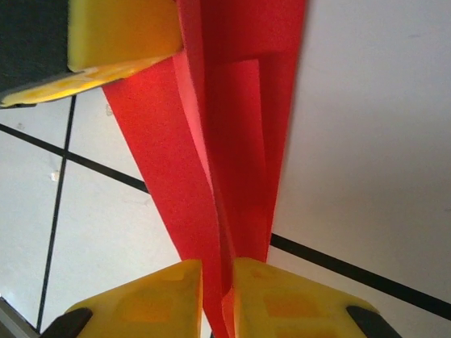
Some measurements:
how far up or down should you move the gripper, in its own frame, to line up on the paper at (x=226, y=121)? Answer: Up 3.6 centimetres.
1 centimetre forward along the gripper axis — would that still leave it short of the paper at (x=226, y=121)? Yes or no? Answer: Yes.
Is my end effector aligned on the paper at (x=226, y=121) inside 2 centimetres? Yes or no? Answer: No.
